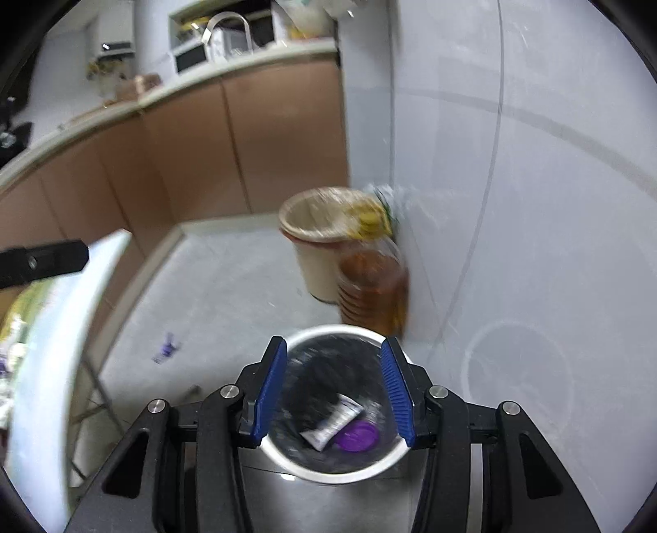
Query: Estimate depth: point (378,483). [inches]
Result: 16.1 inches.
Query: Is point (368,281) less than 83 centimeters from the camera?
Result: Yes.
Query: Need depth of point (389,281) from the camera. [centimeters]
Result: 55.0 centimeters.
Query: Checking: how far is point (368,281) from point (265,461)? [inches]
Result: 19.0 inches.
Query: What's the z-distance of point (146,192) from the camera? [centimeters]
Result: 87.2 centimeters.
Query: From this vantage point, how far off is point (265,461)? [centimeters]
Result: 45.8 centimeters.
